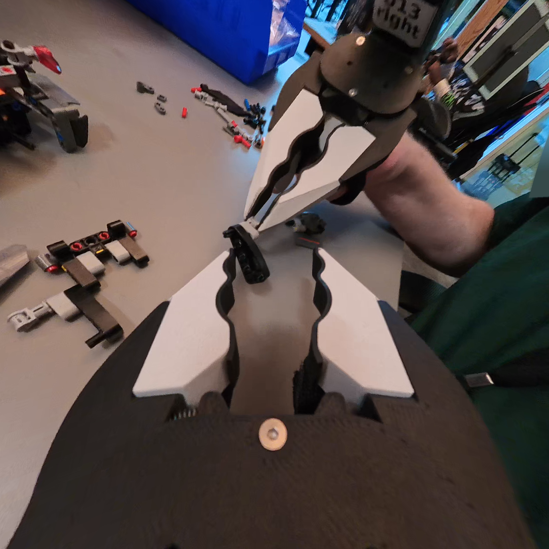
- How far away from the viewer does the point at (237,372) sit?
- 8.3 cm
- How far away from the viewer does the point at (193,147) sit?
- 24.5 cm
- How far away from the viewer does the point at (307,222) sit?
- 24.4 cm
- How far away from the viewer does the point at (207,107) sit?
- 29.3 cm
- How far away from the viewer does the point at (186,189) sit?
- 21.2 cm
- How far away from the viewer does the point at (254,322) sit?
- 17.6 cm
